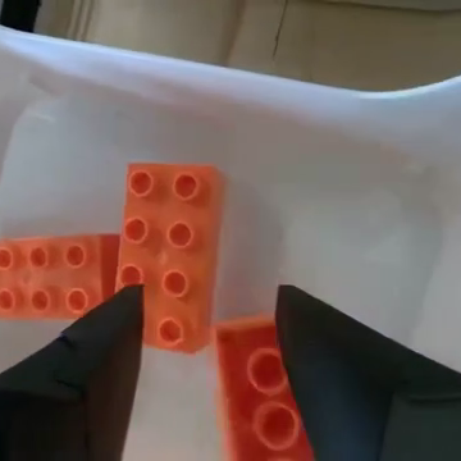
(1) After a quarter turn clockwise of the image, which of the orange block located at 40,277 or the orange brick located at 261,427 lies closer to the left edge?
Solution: the orange brick
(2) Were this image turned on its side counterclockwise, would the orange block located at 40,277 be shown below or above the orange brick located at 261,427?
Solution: below
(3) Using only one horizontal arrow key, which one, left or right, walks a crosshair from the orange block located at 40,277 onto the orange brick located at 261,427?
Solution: right
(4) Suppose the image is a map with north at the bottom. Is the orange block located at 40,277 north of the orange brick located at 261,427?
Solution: no
